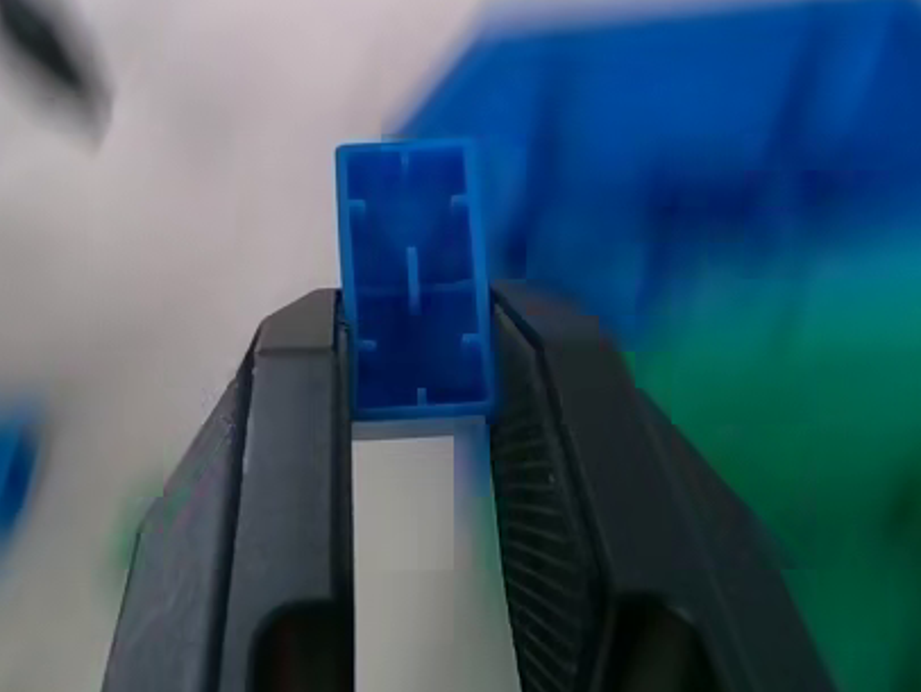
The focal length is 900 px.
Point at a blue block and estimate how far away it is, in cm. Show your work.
Position in the image: (413, 255)
Opposite edges: (344, 283), (487, 275)
Size in the image = √((487 − 344)² + (283 − 275)²) = 143 px
Real size ≈ 1.5 cm
Depth = focal length × real size ÷ size in the image = 900 × 1.5 ÷ 143 = 9.4 cm
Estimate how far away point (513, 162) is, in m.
0.280
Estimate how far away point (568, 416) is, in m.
0.069
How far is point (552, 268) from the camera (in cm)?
25.5
